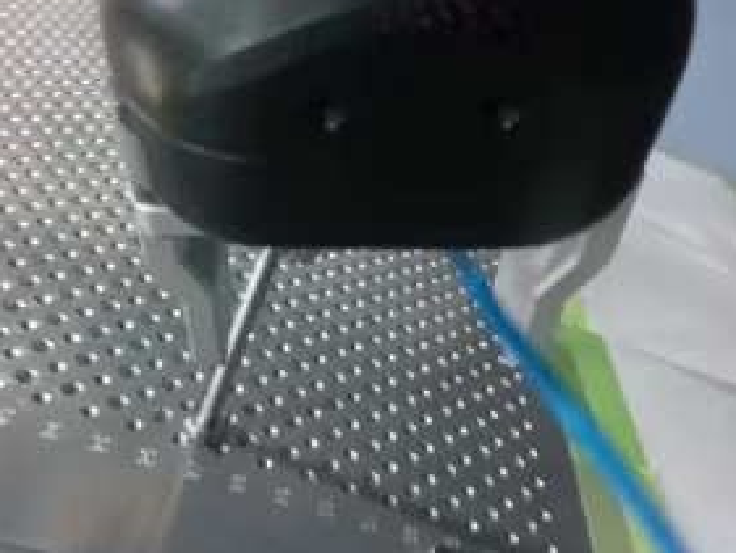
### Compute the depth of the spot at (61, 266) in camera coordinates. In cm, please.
39.6 centimetres

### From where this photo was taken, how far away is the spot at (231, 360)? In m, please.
0.322 metres

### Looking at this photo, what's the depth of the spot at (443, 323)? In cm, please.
48.6 centimetres

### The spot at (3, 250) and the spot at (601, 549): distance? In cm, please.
32.9 centimetres

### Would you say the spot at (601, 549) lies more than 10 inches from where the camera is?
yes

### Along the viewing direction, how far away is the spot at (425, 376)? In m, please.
0.439 metres

